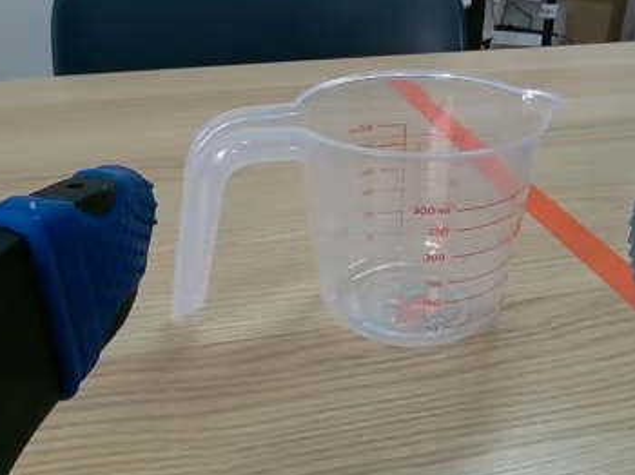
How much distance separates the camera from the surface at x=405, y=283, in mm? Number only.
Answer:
258
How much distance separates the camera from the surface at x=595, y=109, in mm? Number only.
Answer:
529
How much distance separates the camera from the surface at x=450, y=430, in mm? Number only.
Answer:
242
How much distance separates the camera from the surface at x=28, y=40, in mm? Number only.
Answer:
1534
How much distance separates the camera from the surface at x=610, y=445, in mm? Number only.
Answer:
235
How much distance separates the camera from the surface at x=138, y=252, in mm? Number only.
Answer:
117
